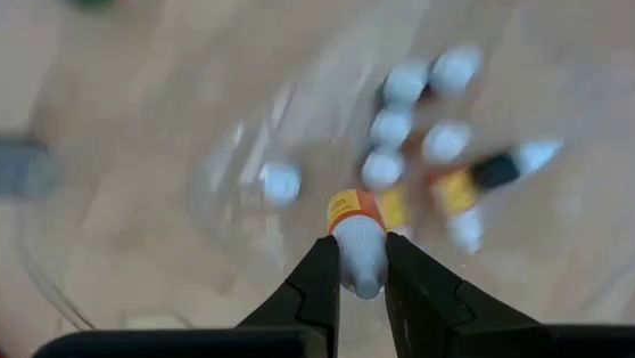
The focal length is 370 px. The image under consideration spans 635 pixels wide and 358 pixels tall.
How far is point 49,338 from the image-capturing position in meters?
0.21

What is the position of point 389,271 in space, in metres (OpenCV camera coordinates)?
(0.018, 0.023, 0.089)

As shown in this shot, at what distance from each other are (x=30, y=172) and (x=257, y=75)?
0.426 ft

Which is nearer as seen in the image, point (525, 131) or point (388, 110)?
point (388, 110)

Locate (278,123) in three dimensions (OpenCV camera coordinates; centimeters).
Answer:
(-2.2, -3.1, 21.1)

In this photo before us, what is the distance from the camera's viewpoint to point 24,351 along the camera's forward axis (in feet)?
0.70

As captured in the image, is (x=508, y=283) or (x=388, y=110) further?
(x=508, y=283)

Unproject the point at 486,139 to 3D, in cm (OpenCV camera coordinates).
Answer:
(10.0, -2.3, 21.6)

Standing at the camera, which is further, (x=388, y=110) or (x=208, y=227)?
(x=208, y=227)

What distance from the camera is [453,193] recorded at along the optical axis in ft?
0.64

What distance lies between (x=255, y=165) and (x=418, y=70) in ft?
0.33

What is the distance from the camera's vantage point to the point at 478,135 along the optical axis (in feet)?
0.71

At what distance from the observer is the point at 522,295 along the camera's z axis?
0.22 metres

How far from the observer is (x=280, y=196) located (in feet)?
0.56

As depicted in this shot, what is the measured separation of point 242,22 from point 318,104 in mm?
62

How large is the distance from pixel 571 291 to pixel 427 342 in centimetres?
21.0

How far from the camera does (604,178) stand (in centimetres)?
22.0

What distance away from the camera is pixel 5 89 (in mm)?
206

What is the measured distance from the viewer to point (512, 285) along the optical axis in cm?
22.1

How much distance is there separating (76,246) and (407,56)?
0.22m

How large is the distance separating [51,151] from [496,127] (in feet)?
0.84
